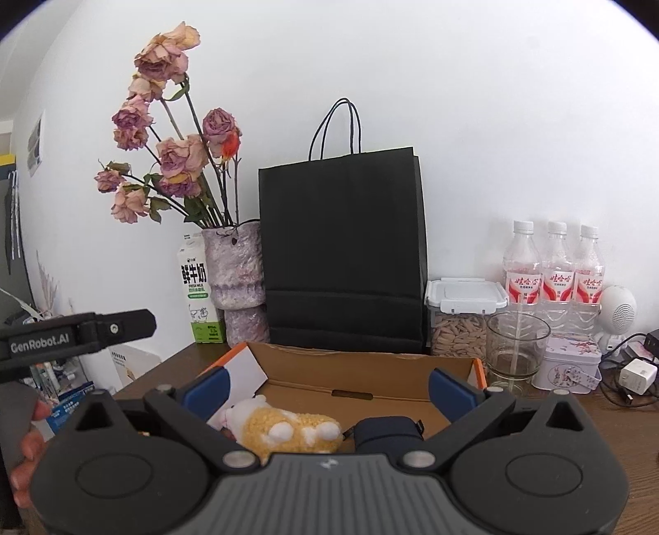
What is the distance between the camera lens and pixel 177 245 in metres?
0.699

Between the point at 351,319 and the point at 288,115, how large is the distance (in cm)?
38.7

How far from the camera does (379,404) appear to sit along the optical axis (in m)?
0.382

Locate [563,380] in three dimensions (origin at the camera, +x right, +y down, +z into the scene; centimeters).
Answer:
(32.5, 11.7, 32.6)

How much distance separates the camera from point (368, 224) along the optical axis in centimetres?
40.0

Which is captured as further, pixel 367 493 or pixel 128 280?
pixel 128 280

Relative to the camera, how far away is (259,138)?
0.527m

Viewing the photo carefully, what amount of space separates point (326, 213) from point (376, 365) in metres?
0.219

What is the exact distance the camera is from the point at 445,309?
382 millimetres

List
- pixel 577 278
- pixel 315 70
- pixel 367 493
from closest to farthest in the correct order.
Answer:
pixel 367 493 < pixel 577 278 < pixel 315 70

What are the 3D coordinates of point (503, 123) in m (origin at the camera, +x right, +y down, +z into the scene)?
(0.272, -0.274, 0.371)

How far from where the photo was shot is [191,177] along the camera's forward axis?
1.297 ft

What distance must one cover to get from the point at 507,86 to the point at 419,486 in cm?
54.6

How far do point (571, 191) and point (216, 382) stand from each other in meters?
0.537

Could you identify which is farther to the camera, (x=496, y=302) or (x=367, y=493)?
(x=496, y=302)

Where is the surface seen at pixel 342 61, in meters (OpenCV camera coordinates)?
(0.019, -0.417, 0.426)

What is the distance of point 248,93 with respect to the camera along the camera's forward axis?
0.503 m

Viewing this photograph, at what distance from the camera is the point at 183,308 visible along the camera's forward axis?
29.87 inches

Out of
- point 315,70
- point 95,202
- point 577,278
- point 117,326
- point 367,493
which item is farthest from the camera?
point 95,202

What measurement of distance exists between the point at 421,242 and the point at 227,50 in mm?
594

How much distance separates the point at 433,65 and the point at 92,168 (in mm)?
1108

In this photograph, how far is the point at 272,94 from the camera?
0.488 m
